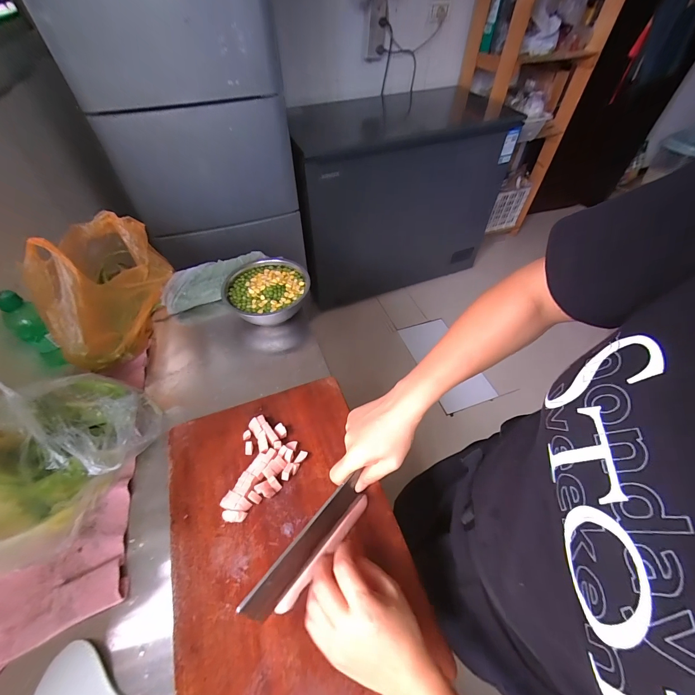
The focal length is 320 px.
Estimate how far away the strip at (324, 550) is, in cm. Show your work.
Edge pixels: (366, 496), (278, 614)
True size ≈ 18.0 cm
Size in pixels = √((366 − 278)² + (614 − 496)²) = 147 px
Depth = focal length × true size ÷ size in pixels = 320 × 18.0 ÷ 147 = 39.2 cm
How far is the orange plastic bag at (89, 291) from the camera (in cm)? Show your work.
Edge pixels: (76, 224), (131, 358)
True size ≈ 27.2 cm
Size in pixels = √((131 − 76)² + (358 − 224)²) = 145 px
Depth = focal length × true size ÷ size in pixels = 320 × 27.2 ÷ 145 = 60.0 cm
